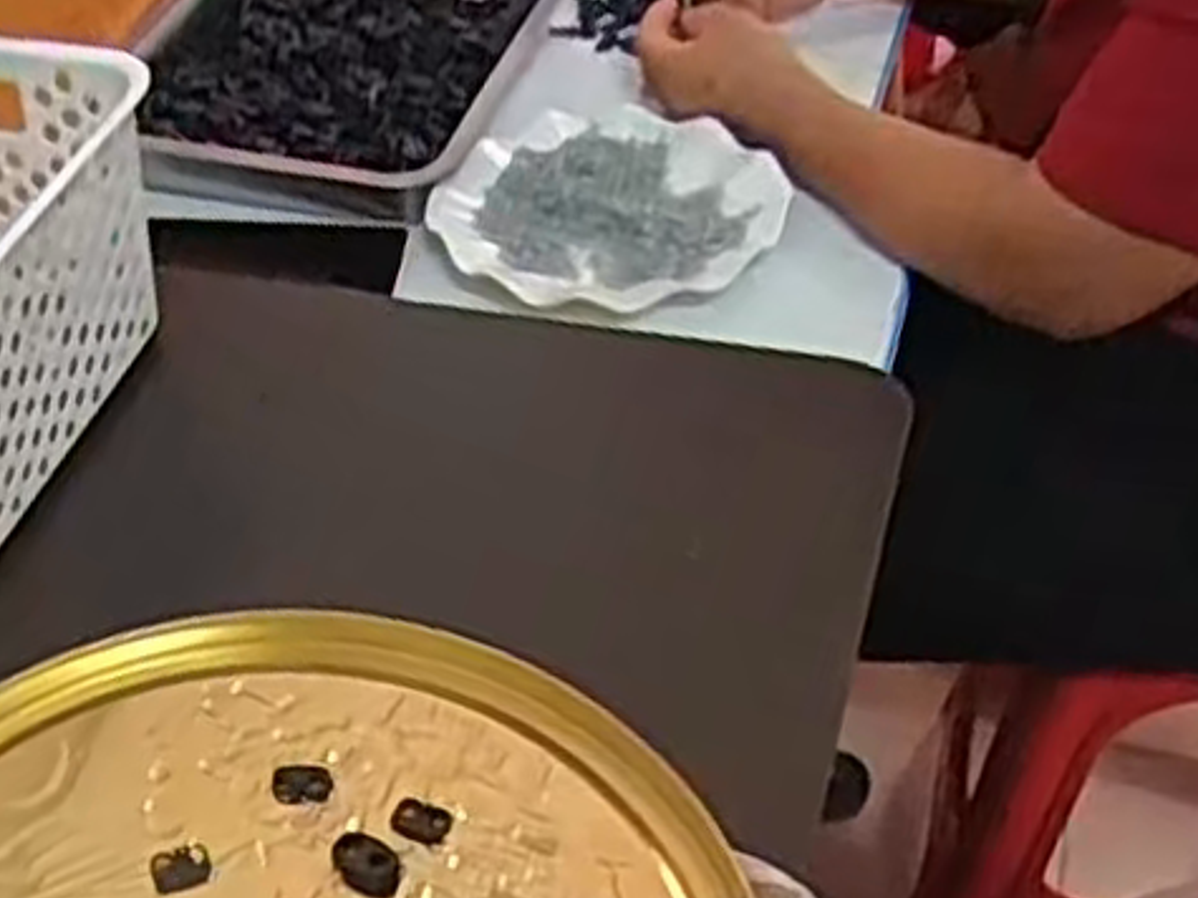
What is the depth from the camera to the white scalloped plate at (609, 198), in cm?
85.8
